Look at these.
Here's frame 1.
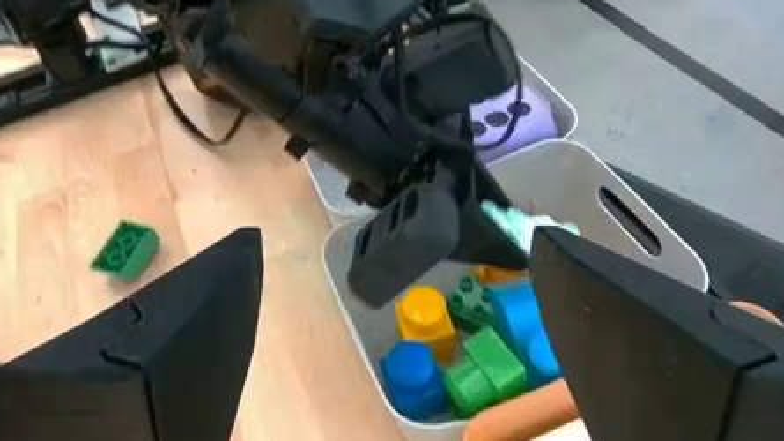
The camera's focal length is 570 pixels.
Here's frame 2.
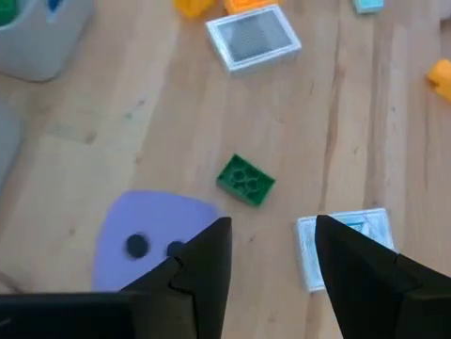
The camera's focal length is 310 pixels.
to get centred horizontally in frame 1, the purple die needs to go left.
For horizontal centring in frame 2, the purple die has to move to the right.
